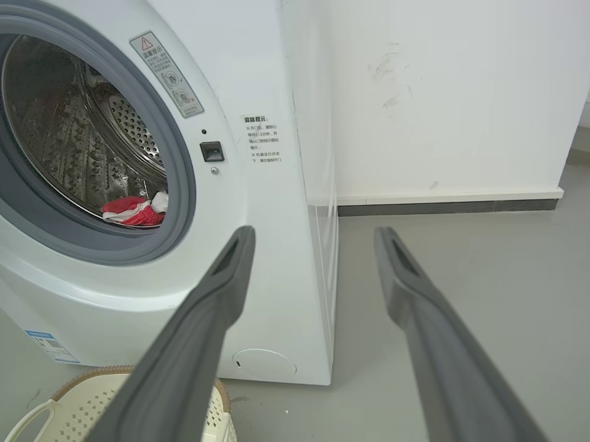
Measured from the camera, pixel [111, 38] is 28.0 cm away.
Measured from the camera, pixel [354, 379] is 57.6 cm away.
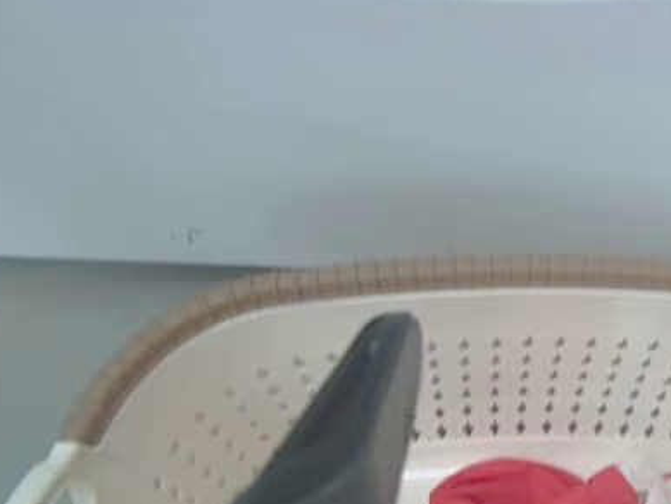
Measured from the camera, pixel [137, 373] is 30.9 cm away.
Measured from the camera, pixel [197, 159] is 36.4 cm away.
